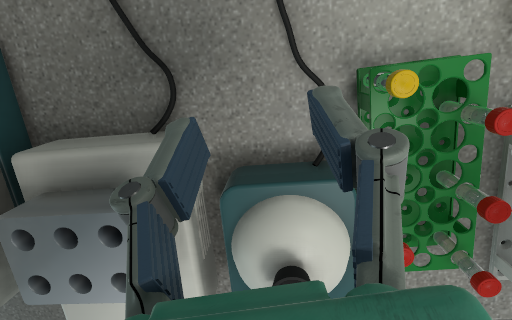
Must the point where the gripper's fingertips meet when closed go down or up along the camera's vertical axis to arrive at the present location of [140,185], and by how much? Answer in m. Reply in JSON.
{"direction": "down", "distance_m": 0.019}

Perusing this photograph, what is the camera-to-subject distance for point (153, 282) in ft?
0.233

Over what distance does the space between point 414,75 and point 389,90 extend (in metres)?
0.018

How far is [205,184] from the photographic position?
0.340 meters

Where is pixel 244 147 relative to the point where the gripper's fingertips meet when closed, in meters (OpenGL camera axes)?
(-0.012, 0.004, -0.196)

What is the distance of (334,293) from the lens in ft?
0.943

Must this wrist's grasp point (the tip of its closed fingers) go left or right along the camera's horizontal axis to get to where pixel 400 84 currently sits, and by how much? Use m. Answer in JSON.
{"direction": "right", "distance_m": 0.103}

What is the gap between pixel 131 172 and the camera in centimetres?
26.0

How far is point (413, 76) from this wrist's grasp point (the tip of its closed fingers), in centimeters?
14.5

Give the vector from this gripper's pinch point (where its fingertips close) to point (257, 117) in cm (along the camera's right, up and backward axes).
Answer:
(0.2, 3.5, -18.6)

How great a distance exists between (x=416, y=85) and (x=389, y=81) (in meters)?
0.018

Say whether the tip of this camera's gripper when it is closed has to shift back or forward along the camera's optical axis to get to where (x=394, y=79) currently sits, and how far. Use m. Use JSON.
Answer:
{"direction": "forward", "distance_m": 0.082}

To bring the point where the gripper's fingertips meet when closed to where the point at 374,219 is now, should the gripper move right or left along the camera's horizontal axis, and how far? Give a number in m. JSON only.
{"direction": "right", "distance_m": 0.028}

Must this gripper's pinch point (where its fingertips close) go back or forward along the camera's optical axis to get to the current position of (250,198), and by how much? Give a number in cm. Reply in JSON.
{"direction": "forward", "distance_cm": 13.7}

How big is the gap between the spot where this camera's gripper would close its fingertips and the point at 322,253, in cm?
15.2

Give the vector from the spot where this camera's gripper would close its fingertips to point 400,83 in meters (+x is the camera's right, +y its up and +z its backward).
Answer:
(0.103, 0.044, -0.082)

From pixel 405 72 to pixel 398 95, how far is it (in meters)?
0.016

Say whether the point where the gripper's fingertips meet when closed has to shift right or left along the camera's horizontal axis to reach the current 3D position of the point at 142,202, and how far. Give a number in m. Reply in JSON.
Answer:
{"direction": "left", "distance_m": 0.036}

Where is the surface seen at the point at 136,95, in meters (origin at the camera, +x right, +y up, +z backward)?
(-0.128, 0.069, -0.315)

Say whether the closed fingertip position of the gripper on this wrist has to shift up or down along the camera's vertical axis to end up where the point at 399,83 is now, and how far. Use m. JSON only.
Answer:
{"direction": "up", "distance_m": 0.044}
